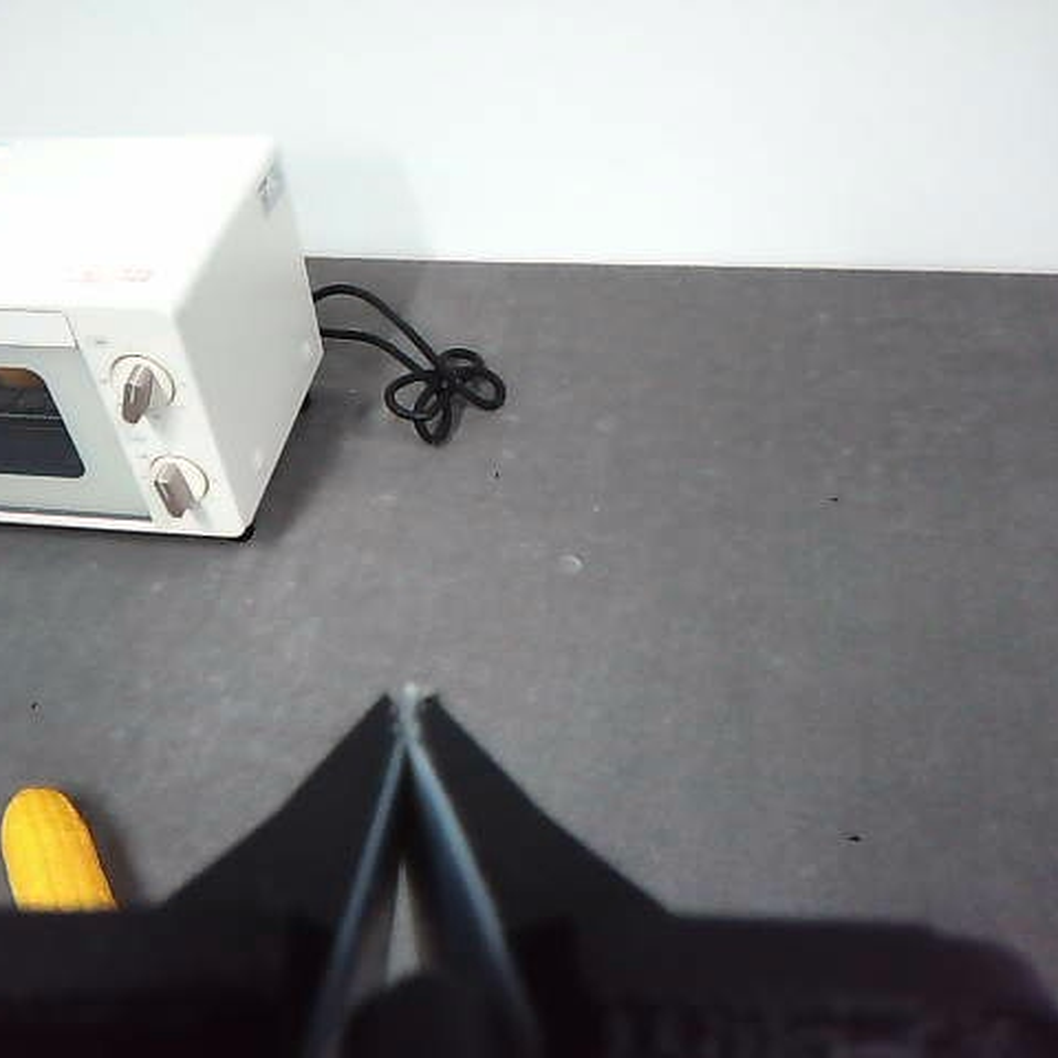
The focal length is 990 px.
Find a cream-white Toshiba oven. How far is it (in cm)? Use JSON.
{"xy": [25, 331], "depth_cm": 56.5}
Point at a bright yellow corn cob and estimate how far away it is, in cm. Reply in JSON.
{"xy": [56, 847], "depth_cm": 50.3}
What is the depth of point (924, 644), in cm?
58.1
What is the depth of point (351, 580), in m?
0.66
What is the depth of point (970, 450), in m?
0.69
